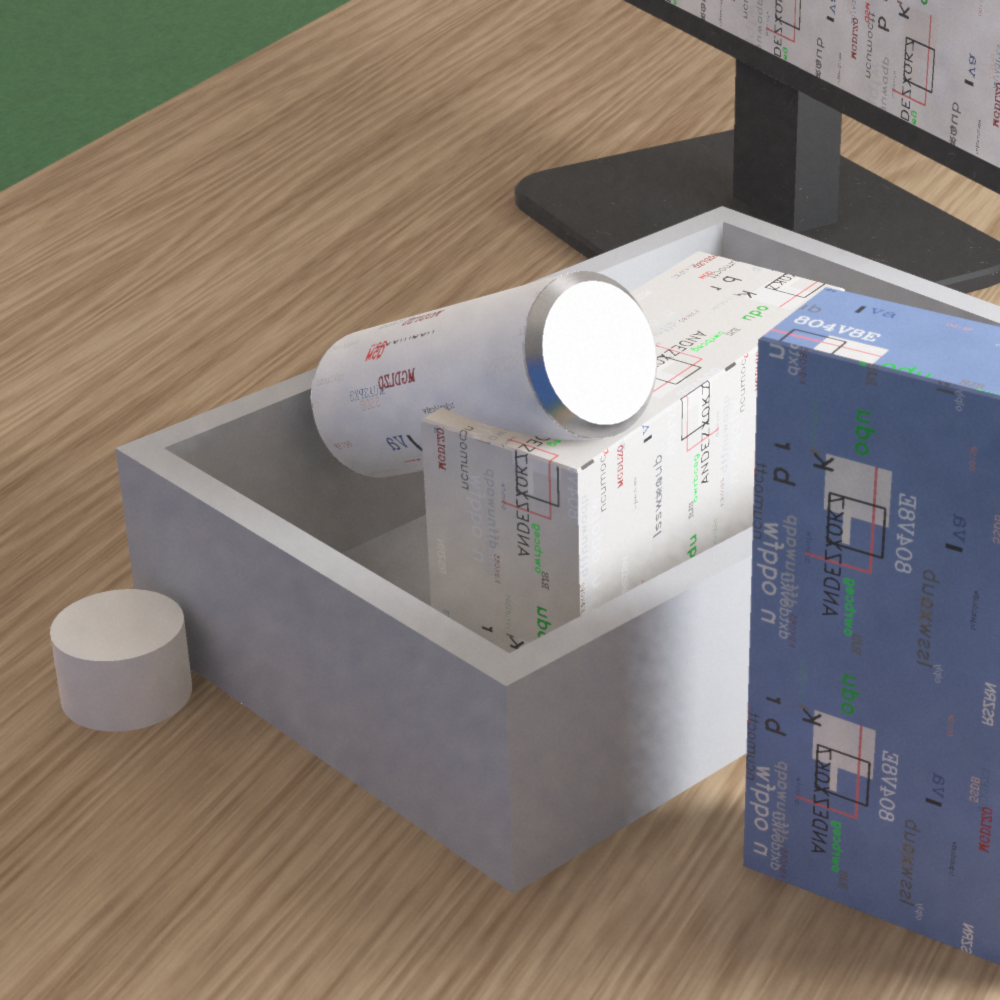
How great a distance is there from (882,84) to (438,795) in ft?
1.395

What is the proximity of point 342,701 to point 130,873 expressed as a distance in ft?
0.275

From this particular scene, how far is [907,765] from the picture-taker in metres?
0.616

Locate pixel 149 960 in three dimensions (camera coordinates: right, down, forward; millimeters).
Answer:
(-101, 133, 642)

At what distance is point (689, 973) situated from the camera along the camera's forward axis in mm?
630

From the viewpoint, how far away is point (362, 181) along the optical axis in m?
1.169

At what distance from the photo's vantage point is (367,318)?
1020 mm

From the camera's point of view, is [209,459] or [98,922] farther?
[209,459]

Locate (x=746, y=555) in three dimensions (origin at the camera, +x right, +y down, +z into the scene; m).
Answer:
(0.076, 0.017, 0.683)

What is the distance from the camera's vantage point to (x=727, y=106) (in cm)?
125.1

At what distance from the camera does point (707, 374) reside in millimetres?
735

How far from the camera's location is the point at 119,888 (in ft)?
2.201

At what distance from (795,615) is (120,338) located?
481 millimetres

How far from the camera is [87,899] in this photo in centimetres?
66.7

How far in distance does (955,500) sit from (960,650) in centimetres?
4.5

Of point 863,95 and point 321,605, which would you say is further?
point 863,95

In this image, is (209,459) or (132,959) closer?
(132,959)
